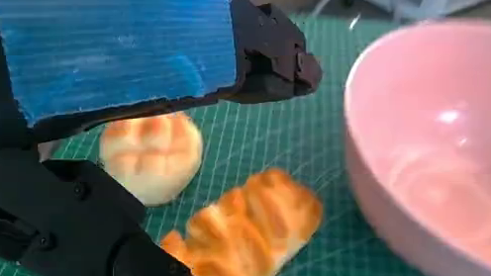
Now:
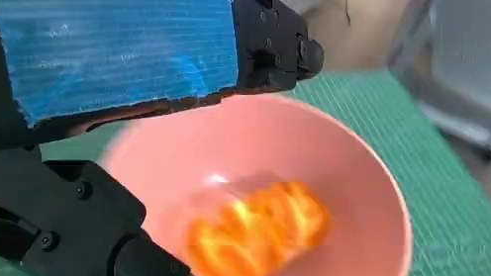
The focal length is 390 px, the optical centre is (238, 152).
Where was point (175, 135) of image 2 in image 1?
[394, 65]
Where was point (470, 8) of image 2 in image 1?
out of view
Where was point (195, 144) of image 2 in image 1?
[409, 81]
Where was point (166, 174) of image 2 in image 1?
[376, 105]
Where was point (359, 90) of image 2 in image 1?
out of view
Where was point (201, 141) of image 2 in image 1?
[416, 79]
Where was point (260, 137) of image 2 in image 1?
[484, 84]
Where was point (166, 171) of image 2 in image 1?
[377, 102]
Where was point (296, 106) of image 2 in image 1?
out of view
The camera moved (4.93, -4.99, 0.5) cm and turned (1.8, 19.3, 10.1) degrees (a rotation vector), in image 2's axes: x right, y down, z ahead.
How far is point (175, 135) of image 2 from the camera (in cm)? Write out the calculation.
Match in image 1: (394, 65)
Lens distortion: small
With the camera's turn undone = (394, 65) rotated by (-1.8, -19.3, -10.1) degrees = (240, 70)
Parallax in x = 240 - 175 = 65 px
Pixels from centre = 240 - 238 = 2 px
Depth = (focal length * move right - pixels from centre * move ahead) / parallax = (390 * 4.93 - 2 * 0.5) / 65 = (1922.7 - 1) / 65 = 1921.7 / 65 = 29.6 cm
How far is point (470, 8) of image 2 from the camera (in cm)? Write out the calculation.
Match in image 1: out of view, so can't triangulate
Estimated depth ≈ 88.1 cm
